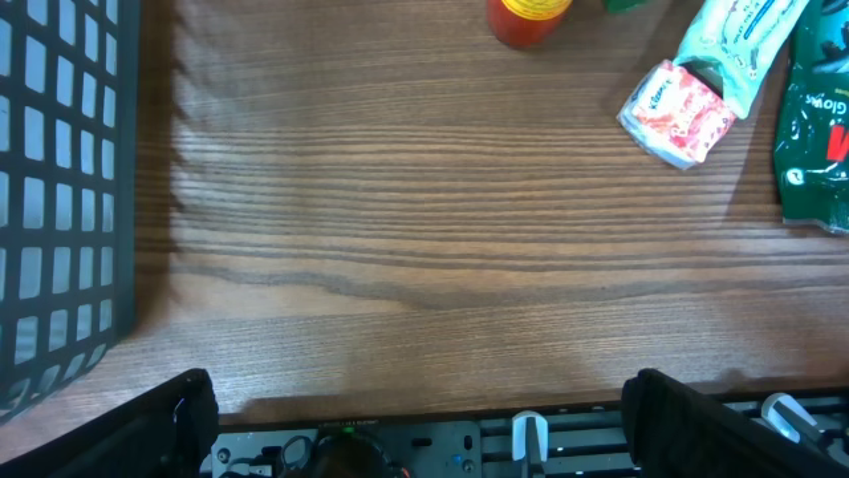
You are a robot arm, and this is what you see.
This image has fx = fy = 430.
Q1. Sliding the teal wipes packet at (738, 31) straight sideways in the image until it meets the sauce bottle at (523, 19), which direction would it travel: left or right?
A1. left

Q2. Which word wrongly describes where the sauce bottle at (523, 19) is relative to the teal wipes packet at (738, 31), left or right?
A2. right

